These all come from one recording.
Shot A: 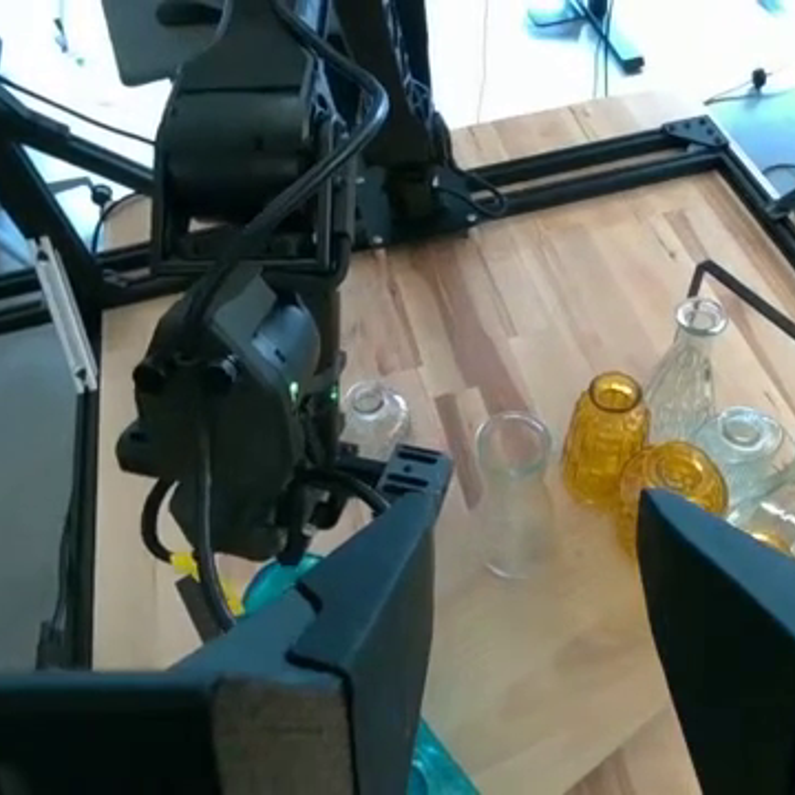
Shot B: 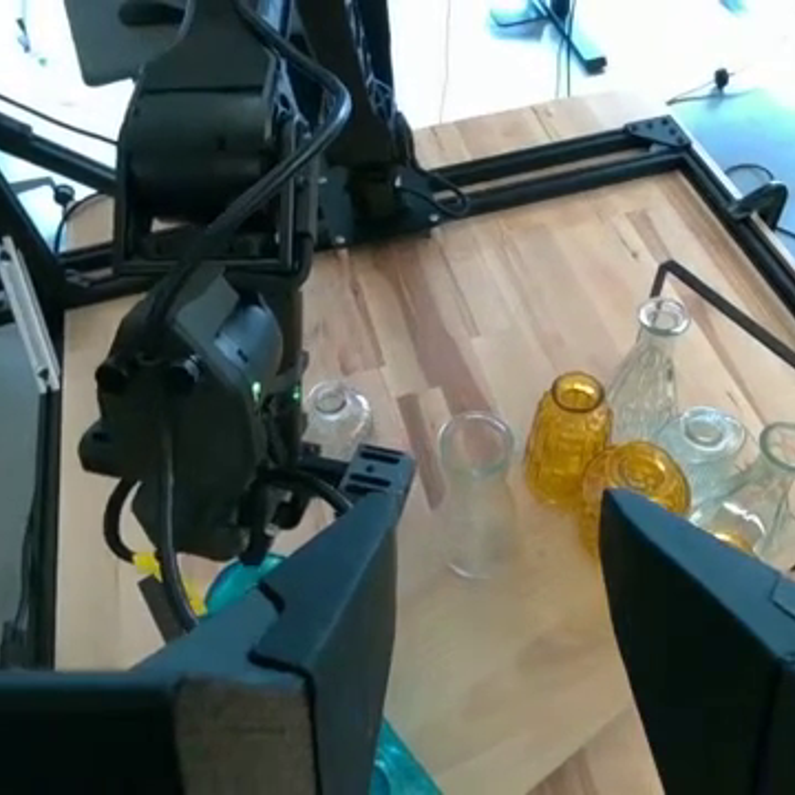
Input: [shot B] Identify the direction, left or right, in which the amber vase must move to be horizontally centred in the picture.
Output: left
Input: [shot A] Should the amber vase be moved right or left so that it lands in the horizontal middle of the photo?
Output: left
